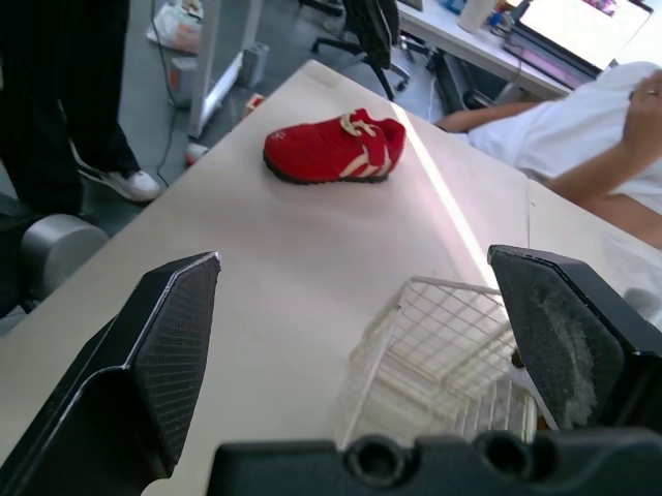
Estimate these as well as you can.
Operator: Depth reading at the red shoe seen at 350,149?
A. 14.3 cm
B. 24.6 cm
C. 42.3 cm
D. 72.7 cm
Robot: C.
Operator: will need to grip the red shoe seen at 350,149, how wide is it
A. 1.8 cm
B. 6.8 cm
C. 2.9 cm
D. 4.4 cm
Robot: B.
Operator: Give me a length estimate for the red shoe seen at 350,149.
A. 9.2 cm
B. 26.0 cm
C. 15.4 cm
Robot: C.
